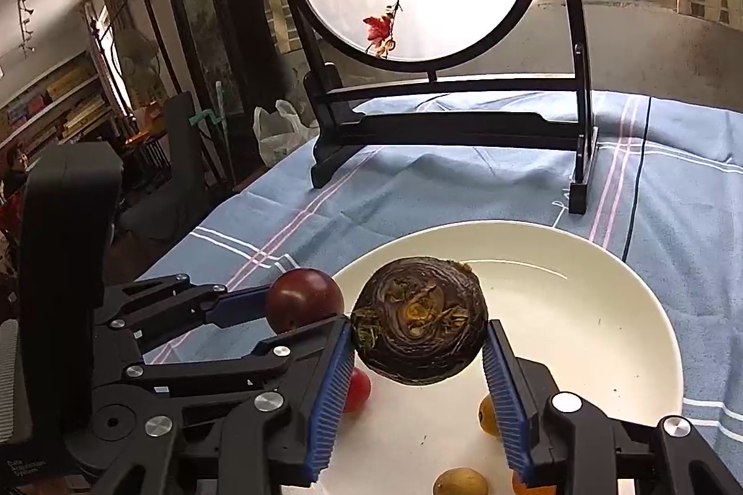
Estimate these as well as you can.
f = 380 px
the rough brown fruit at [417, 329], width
43 mm.
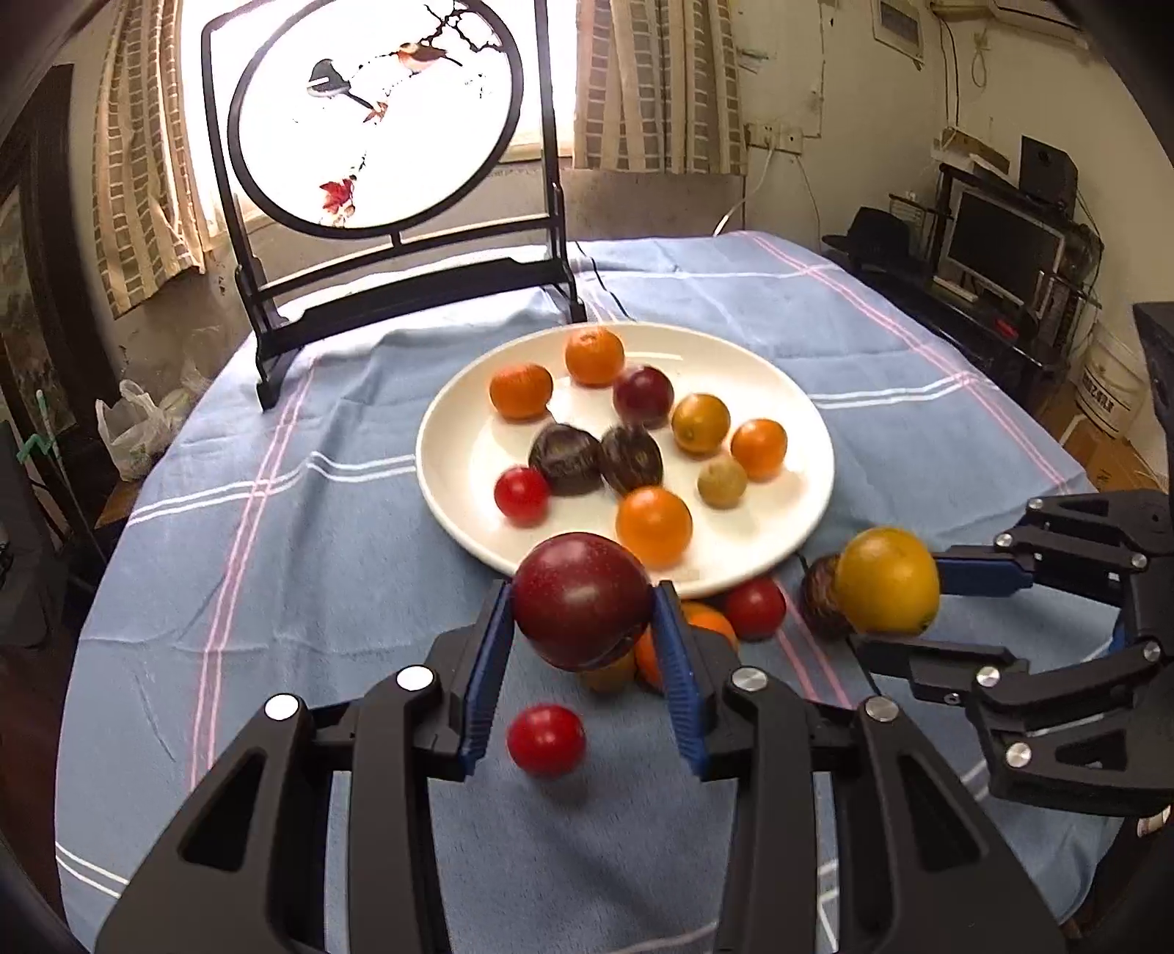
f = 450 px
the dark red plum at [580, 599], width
35 mm.
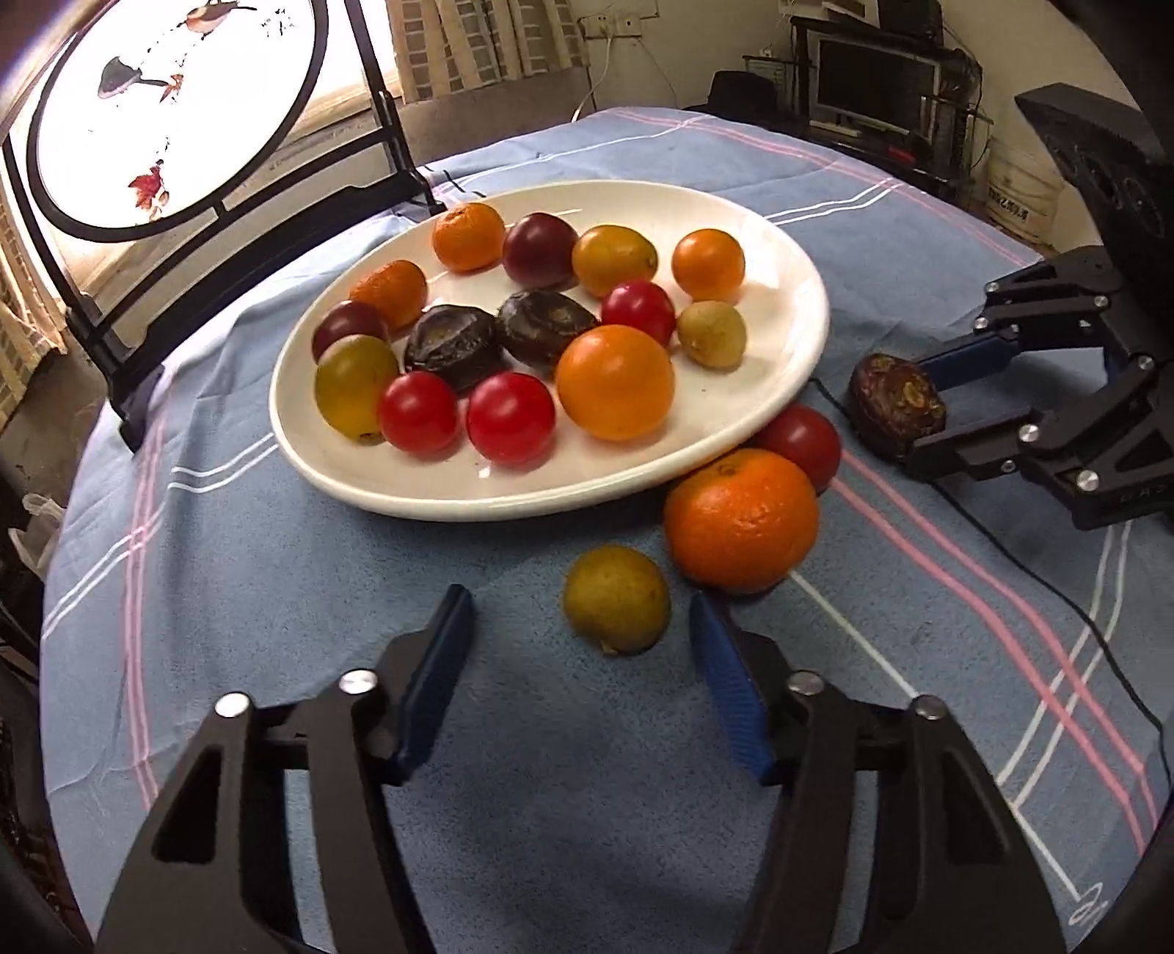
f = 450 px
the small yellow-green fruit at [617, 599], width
30 mm.
